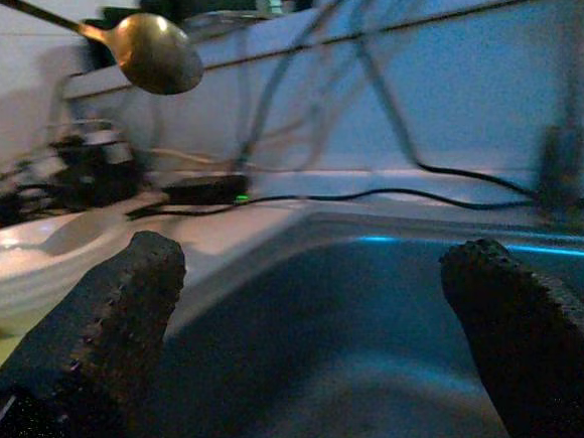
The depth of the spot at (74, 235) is 39 centimeters.
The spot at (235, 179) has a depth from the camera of 60 centimeters.
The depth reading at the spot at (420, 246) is 40 centimeters.
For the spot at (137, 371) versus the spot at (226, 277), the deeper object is the spot at (226, 277).
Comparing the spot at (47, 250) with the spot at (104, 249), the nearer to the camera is the spot at (104, 249).
